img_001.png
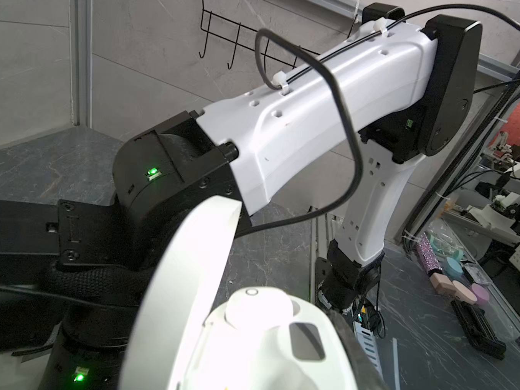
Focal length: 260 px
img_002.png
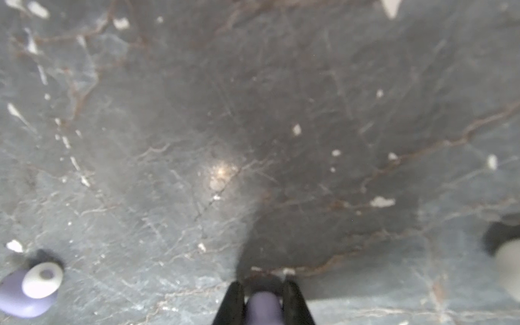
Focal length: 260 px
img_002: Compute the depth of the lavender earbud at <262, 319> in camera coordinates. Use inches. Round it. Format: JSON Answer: {"value_in": 4}
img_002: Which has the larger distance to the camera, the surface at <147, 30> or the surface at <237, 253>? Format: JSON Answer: {"value": "surface at <237, 253>"}
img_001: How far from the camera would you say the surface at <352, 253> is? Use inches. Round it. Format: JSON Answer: {"value_in": 16}
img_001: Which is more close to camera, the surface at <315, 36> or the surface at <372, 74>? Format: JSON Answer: {"value": "surface at <372, 74>"}
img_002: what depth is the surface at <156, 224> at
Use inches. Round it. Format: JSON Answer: {"value_in": 4}
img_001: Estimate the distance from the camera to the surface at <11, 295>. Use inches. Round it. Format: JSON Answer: {"value_in": 5}
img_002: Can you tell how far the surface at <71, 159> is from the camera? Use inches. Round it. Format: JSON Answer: {"value_in": 3}
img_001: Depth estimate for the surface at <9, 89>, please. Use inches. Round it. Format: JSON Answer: {"value_in": 23}
